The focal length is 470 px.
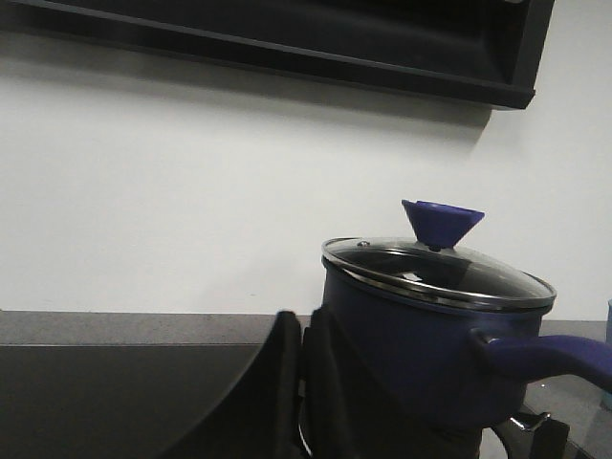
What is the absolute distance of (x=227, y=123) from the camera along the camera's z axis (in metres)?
0.562

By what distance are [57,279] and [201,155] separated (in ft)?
0.714

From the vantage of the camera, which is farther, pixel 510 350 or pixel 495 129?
pixel 495 129

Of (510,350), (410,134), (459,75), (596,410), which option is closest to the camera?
(510,350)

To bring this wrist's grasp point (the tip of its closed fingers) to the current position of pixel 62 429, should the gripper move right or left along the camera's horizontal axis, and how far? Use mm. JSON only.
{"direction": "left", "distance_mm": 184}

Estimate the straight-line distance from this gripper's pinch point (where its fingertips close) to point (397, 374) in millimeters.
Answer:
210

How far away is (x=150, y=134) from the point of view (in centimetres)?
54.3

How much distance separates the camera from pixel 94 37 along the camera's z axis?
17.74 inches

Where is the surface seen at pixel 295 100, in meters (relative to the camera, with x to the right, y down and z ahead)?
(-0.014, -0.135, 0.579)

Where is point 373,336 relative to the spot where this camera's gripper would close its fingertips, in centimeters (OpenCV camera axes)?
(4.5, 5.0, 19.6)

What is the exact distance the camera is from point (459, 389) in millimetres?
293

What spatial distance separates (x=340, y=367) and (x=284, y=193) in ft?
1.687

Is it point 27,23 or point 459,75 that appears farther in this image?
point 459,75

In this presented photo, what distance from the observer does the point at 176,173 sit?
558 millimetres

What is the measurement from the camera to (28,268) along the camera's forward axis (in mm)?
538

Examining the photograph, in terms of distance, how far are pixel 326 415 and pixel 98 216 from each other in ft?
1.741

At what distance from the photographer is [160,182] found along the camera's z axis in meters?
0.555

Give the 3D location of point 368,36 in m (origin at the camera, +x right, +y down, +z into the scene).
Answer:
(0.071, -0.200, 0.545)

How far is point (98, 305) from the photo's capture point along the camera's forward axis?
565mm

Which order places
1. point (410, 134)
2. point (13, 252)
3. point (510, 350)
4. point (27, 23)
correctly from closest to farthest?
point (510, 350), point (27, 23), point (13, 252), point (410, 134)

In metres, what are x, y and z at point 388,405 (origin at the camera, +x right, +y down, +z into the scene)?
(0.013, 0.031, 0.075)

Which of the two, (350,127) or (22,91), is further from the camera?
(350,127)

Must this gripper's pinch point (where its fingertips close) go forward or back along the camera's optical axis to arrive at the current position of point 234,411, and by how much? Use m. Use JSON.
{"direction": "back", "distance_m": 0.045}

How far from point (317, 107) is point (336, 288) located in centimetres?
30.8

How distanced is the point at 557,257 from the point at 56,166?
69.6 centimetres

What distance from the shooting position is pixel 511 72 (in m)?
0.582

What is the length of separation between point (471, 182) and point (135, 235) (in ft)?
1.481
